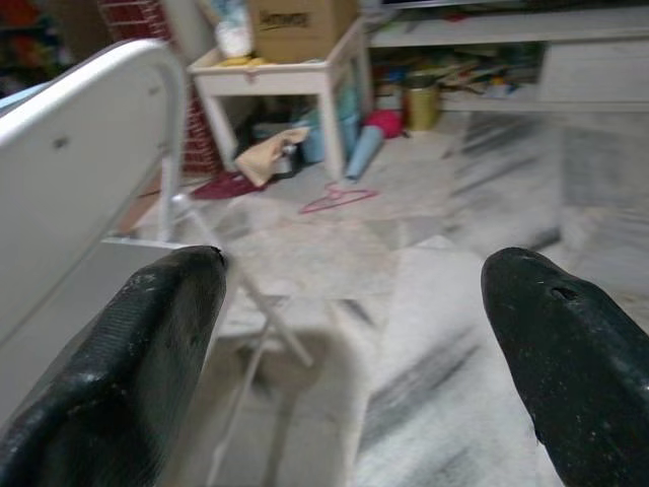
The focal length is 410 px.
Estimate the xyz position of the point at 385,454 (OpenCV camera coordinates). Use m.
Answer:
(0.108, 0.397, 0.778)

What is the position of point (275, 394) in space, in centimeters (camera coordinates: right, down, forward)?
(-11.4, 32.6, 89.3)

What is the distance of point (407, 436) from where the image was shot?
2.603 feet

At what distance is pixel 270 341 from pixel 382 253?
387mm

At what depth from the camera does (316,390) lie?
2.910 feet

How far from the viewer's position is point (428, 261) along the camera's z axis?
1097mm

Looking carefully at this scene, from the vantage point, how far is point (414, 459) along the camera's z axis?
76.4 centimetres

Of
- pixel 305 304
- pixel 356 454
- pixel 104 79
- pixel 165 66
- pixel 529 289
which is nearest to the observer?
pixel 529 289

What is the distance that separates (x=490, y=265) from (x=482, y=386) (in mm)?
836

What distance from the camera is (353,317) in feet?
3.299

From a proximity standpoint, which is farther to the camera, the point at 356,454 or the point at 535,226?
the point at 535,226

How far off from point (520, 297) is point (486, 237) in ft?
3.659

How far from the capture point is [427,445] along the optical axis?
77.6 centimetres

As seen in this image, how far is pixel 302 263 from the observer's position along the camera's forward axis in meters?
1.162

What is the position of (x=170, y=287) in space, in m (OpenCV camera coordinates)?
(-0.027, 0.008, 0.071)

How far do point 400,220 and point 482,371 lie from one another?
508 millimetres

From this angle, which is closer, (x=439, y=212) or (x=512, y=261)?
(x=512, y=261)

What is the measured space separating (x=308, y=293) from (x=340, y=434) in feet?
1.204

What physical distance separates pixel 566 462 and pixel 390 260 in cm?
105.8

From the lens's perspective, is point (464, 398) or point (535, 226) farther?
point (535, 226)

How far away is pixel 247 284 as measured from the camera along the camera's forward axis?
0.746m

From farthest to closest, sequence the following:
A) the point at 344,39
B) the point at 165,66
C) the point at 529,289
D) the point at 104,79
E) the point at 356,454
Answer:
the point at 344,39, the point at 356,454, the point at 165,66, the point at 104,79, the point at 529,289

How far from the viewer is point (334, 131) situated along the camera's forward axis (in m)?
1.316
